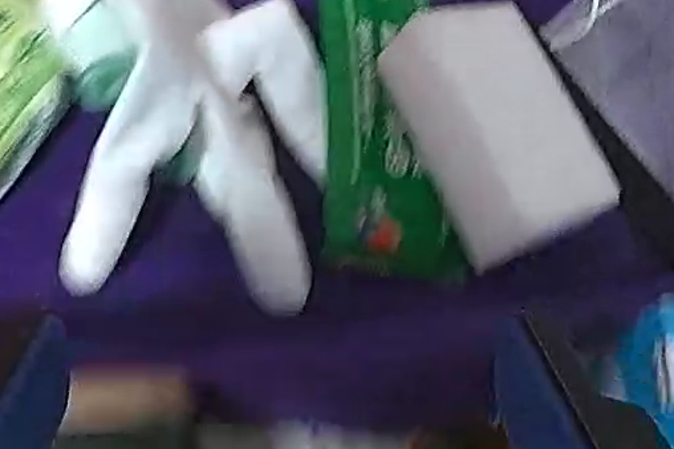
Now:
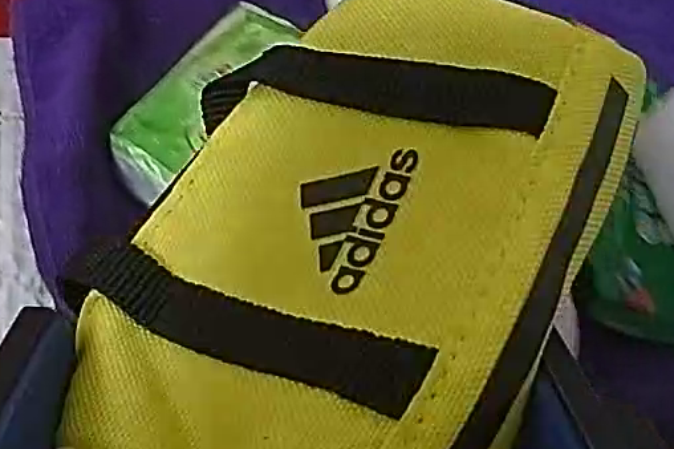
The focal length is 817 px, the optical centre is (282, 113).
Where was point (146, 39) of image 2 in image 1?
out of view
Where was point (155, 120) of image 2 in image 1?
out of view
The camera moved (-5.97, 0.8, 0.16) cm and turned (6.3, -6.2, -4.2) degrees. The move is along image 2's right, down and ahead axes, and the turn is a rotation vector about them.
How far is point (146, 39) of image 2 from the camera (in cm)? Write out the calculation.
Same point in image 1: out of view, so can't triangulate
Depth by eye ≈ 27.6 cm
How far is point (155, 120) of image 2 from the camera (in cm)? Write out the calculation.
Same point in image 1: out of view, so can't triangulate
Depth by eye ≈ 24.3 cm
